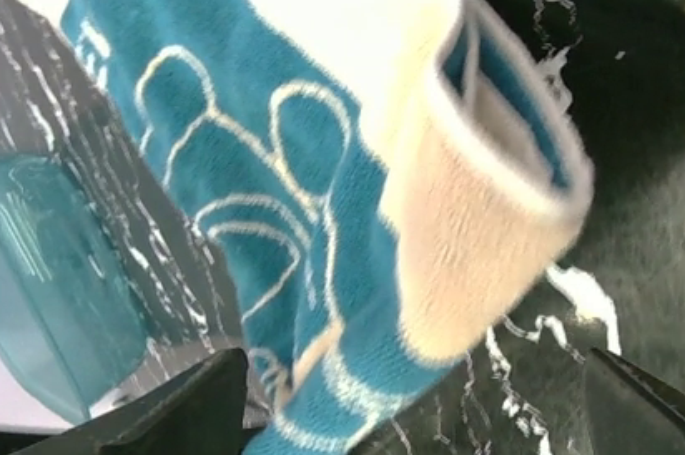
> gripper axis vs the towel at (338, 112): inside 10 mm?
No.
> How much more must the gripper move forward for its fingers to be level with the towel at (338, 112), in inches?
Around 3.5 in.
